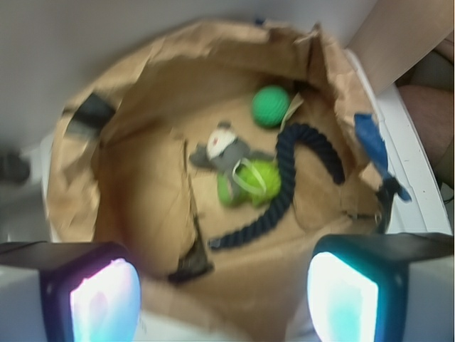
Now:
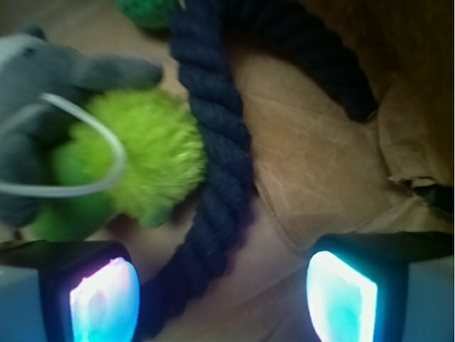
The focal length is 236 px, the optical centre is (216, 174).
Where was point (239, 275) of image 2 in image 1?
[278, 230]
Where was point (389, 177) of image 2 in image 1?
[341, 208]
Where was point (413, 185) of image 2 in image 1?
[347, 213]
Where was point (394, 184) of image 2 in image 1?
[342, 211]
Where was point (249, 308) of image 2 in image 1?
[278, 242]
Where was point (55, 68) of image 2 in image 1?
[244, 149]
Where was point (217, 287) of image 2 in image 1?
[269, 232]
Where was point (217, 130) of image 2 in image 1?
[286, 180]
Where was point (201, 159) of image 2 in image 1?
[279, 188]
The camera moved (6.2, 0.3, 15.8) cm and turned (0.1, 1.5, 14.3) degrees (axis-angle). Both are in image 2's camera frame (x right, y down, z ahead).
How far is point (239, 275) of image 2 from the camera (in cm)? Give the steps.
Match in image 1: (278, 230)
Lens distortion: small
Corrected for the turn = (278, 230) rotated by (-0.1, -1.5, -14.3) degrees = (283, 214)
Shift in y = 214 − 275 = -61 px
Pixels from centre = 214 − 174 = 40 px
Depth = (focal length × move down − pixels from centre × move ahead) ÷ shift = (236 × 0.3 − 40 × 15.8) ÷ (-61) = (70.8 − 632) ÷ (-61) = -561.2 ÷ (-61) = 9.2 cm
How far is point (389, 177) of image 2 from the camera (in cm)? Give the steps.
Match in image 1: (341, 208)
Lens distortion: too large to triangulate
Estimated depth ≈ 9.2 cm
